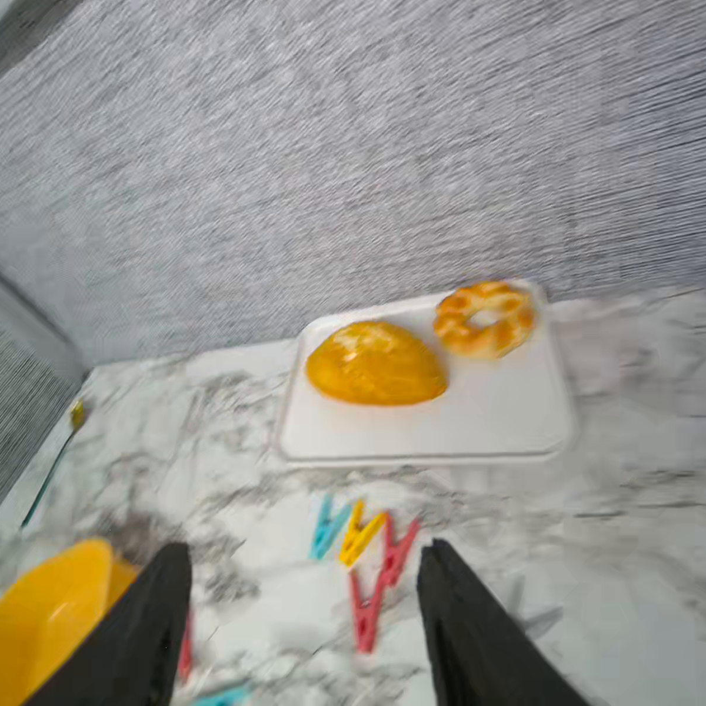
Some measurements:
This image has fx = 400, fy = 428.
Q1. Break down the path from the hand to the red clothespin located at (363, 605) into its three gripper-frame parts. Measure in inches. No need to be exact. Don't use digits.
A1. Two inches to the right, ten inches down, six inches forward.

